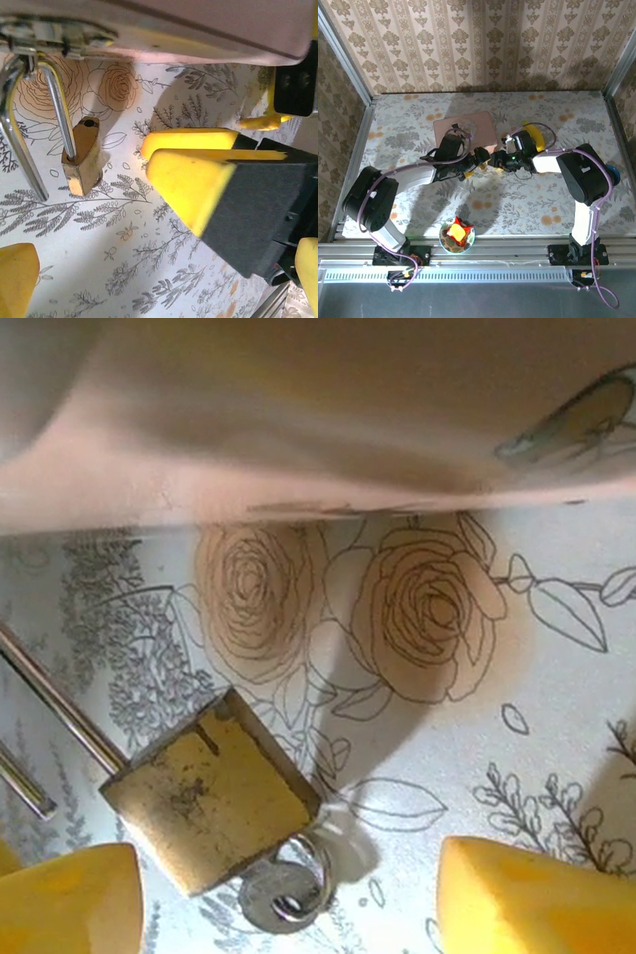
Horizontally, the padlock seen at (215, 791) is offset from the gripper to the left.
